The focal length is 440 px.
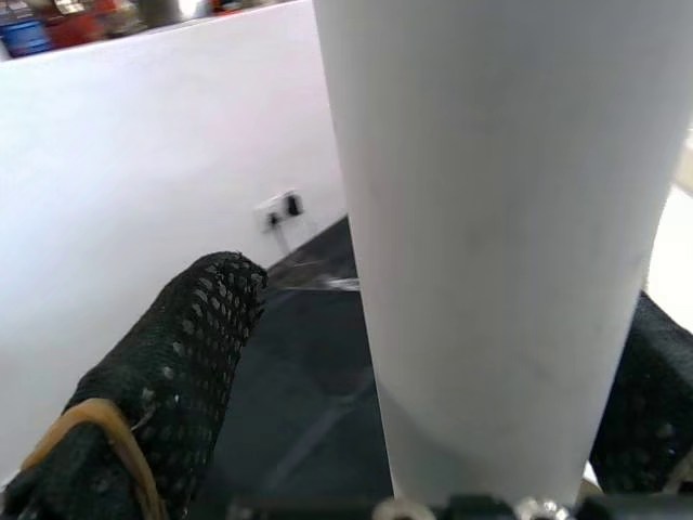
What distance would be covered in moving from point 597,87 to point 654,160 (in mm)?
12

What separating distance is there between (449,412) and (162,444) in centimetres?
4.1

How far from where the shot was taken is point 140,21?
0.836 m

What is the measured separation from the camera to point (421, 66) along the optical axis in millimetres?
47

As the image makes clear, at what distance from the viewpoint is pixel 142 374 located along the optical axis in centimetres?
6.1

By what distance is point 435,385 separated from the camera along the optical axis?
0.062 m

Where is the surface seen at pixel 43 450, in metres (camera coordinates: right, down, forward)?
(-0.039, 0.025, 0.057)

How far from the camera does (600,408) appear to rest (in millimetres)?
66

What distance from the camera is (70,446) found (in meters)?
0.056

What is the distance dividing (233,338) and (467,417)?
4.5cm

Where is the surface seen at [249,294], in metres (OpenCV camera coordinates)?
(-0.020, 0.008, 0.093)

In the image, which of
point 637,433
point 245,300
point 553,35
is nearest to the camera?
point 553,35

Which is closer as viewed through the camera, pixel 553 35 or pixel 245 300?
pixel 553 35

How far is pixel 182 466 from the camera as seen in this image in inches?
2.49

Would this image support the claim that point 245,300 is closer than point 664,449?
No

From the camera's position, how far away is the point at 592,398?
2.47 inches

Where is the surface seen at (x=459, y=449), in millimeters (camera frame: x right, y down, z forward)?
(18, 30, 67)

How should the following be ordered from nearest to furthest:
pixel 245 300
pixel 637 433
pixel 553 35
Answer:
pixel 553 35 < pixel 637 433 < pixel 245 300

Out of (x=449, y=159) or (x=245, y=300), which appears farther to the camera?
(x=245, y=300)

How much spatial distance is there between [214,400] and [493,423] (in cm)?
4.4

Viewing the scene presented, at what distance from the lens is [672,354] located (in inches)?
2.40

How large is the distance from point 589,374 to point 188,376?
0.057 meters
